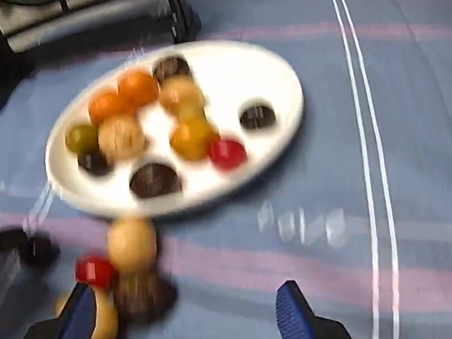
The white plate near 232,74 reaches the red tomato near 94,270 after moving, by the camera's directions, 11.6 cm to the left, 18.7 cm down and 12.8 cm back.
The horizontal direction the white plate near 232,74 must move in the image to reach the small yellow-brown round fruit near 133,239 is left.
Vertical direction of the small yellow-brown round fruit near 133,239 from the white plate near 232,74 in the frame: down
